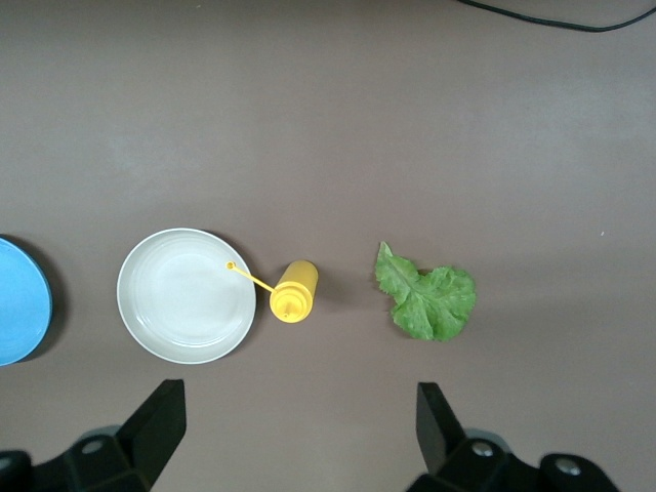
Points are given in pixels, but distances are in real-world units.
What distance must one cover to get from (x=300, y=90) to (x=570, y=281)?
470 millimetres

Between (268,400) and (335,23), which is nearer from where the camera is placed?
(335,23)

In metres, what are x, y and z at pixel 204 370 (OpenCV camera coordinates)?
(-0.191, 0.186, 0.599)

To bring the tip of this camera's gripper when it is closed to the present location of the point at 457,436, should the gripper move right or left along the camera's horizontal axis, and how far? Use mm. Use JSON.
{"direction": "right", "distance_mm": 48}

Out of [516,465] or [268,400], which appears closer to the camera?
[516,465]

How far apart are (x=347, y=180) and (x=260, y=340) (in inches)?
10.54

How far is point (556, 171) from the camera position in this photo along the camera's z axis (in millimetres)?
549

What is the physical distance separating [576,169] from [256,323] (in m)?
0.51

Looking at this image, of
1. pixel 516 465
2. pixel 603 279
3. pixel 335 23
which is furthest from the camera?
pixel 603 279

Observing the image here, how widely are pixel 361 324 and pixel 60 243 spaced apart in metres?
0.46

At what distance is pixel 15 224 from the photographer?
1.880ft

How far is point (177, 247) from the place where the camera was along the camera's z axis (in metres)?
0.56

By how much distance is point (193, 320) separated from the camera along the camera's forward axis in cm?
58.3

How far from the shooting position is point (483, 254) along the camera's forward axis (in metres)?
0.57

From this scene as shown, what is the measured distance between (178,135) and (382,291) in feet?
1.19

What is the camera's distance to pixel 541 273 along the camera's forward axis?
570 mm

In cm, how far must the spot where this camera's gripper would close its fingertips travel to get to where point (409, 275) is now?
41.3

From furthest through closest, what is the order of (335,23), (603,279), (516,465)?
(603,279), (335,23), (516,465)

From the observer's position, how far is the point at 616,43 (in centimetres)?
52.5

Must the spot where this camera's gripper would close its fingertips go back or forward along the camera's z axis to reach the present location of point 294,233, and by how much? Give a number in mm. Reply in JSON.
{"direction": "forward", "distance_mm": 404}

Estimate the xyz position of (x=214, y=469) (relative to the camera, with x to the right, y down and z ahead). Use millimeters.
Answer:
(-184, 352, 622)

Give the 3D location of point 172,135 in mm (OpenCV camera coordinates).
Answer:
(-221, -156, 551)

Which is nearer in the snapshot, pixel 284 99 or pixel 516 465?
pixel 516 465

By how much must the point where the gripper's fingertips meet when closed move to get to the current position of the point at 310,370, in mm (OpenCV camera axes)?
(-20, 125, 433)

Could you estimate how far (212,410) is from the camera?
60.8 centimetres

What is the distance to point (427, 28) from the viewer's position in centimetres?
52.6

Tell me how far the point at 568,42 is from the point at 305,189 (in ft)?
1.32
